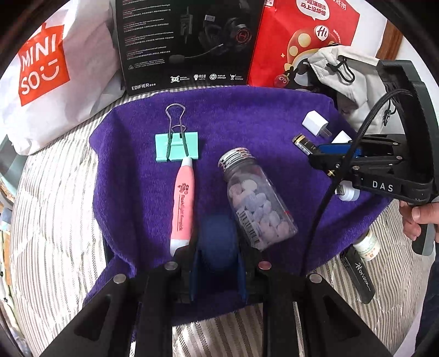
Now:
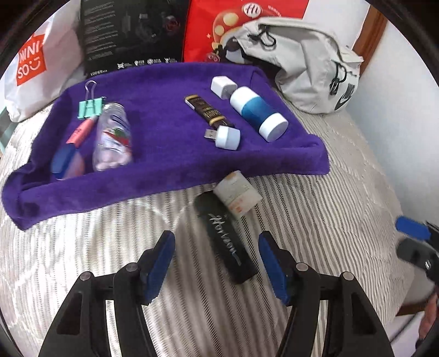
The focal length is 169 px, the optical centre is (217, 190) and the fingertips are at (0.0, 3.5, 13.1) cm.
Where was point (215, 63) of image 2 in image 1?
[297, 91]
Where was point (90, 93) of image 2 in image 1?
[177, 123]
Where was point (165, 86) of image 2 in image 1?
[254, 117]
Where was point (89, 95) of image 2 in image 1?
[173, 125]
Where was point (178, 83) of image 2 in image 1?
[266, 113]
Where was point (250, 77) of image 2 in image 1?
[329, 109]
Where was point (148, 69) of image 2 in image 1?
[235, 93]
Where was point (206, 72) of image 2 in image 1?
[290, 101]
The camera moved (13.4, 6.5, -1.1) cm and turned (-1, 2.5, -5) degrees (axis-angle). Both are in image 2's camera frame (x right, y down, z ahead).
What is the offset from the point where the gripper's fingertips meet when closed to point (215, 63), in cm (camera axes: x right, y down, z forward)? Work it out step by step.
Same point in image 1: (297, 91)
Lens distortion: too large to triangulate
Depth by eye: about 22.5 cm
Right of the camera: about -0.3 cm
Down from the camera: about -21.3 cm
Offset = (right, down, depth) - fingertips = (-0.3, -21.3, 22.5) - (0.0, 3.5, 13.1) = (-0.3, -24.8, 9.4) cm
Between the fingers? no
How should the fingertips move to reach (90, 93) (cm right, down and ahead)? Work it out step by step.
Same point in image 1: (177, 123)
Lens distortion: too large to triangulate
Depth by eye: about 15.7 cm
Right of the camera: about -17.7 cm
Down from the camera: about -13.7 cm
Offset = (right, down, depth) - fingertips = (-17.7, -13.7, 15.7) - (0.0, 3.5, 13.1) = (-17.7, -17.2, 2.6) cm
Between the fingers? no
